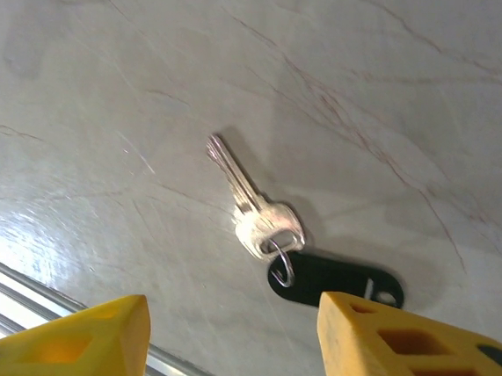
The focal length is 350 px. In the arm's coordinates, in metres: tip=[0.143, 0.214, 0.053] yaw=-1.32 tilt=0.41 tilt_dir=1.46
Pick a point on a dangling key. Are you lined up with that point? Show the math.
Dangling key: at (261, 219)
Going straight down, the gripper lands at: (275, 241)
Offset right in the image ≈ -0.006 m
Offset up in the image ≈ 0.009 m
Image right, in the arm's axes = (cos(yaw), sin(yaw)) = (cos(-1.32), sin(-1.32)) = (0.248, -0.969)
Image up, in the arm's axes = (-sin(yaw), cos(yaw)) = (0.969, 0.248)
Move = offset right * image right + offset up * image up = -0.006 * (0.248, -0.969) + 0.009 * (0.969, 0.248) = (0.007, 0.008) m
Target = tip + move = (0.143, 0.214) + (0.007, 0.008) = (0.150, 0.222) m
Distance to move = sqrt(0.007^2 + 0.008^2) = 0.011 m
Lined up (within 0.02 m)? 0.011 < 0.02, so yes
